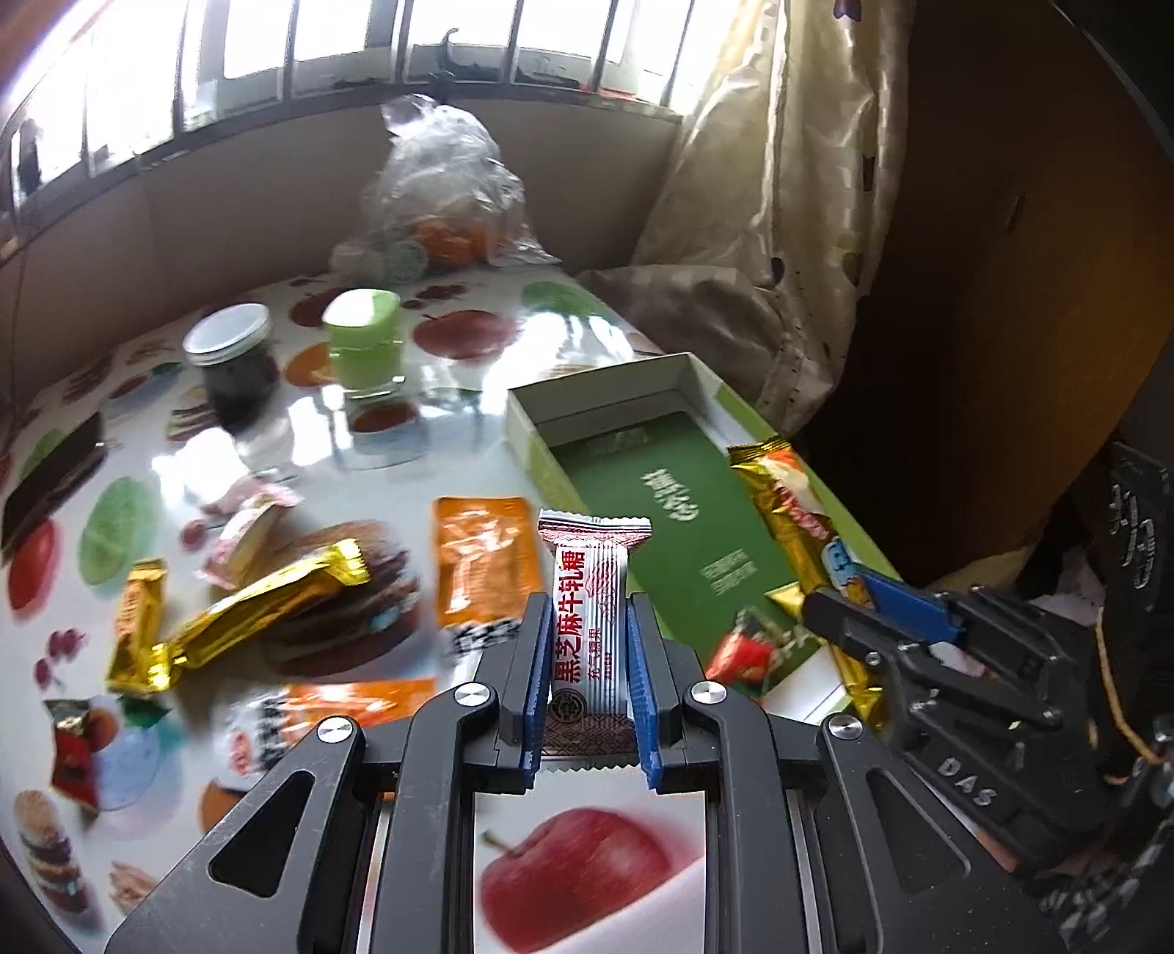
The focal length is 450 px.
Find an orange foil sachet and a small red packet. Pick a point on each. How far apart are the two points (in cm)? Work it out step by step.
Orange foil sachet: at (481, 565), depth ~ 21.6 cm
Small red packet: at (745, 649), depth ~ 19.4 cm
Gap across the image ~ 13.2 cm
Depth gap = 21.6 - 19.4 = 2.2 cm
Straight-line distance = sqrt(gap across the image**2 + depth gap**2) = sqrt(13.2**2 + 2.2**2) = 13.4 cm
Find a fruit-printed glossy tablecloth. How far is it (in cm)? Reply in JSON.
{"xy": [243, 456], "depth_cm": 23.8}
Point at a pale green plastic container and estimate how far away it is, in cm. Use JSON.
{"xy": [364, 338], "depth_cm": 25.4}
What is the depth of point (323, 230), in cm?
40.7
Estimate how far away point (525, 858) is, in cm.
13.9
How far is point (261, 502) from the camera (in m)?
0.201
